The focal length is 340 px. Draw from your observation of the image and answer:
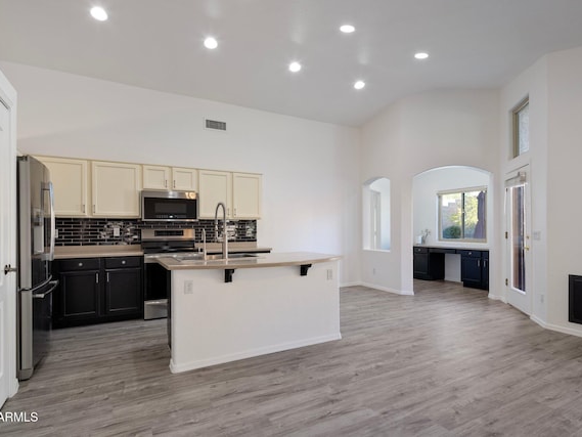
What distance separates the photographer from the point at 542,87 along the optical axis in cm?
435

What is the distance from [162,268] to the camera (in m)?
4.69

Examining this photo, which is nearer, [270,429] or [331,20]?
[270,429]

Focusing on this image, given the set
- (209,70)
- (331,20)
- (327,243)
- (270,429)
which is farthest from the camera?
(327,243)

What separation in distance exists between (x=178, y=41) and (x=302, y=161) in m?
3.17

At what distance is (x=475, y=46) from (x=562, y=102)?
123 centimetres

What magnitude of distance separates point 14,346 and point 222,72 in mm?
3887

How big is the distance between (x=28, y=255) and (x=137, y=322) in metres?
2.05

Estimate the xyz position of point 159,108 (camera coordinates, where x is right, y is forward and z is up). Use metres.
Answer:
(-2.03, 5.30, 1.68)

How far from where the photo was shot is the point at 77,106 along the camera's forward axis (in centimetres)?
476

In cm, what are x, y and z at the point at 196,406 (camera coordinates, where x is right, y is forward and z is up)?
(-65, 239, -131)

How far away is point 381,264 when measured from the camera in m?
6.69

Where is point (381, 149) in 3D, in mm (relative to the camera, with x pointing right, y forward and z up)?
(1765, 6739, 1342)

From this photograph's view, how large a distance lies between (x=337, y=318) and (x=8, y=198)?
3.13 metres

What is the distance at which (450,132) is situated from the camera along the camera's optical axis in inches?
230

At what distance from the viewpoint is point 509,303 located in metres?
5.40

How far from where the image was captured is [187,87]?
5214mm

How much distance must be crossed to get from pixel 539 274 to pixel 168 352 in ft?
15.0

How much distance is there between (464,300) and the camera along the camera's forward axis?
577 cm

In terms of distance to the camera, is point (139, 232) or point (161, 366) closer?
point (161, 366)

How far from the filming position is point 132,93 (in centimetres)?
511

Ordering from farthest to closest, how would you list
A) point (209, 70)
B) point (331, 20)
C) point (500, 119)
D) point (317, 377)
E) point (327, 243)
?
point (327, 243), point (500, 119), point (209, 70), point (331, 20), point (317, 377)

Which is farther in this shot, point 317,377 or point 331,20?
point 331,20
